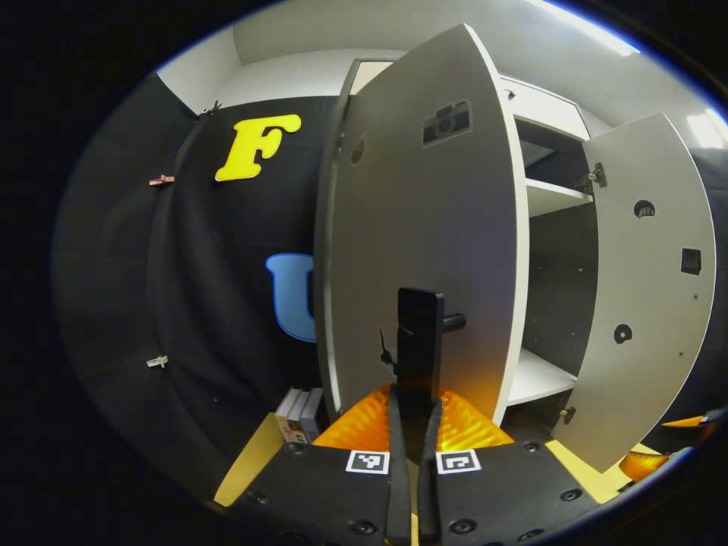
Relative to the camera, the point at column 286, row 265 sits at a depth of 0.707 m.
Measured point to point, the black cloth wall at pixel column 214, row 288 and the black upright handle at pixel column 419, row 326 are 0.745 m apart.
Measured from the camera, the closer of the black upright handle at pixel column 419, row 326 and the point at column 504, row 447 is the point at column 504, row 447.
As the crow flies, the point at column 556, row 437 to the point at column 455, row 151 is 0.695 m.
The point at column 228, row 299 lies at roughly 0.668 m from the camera.
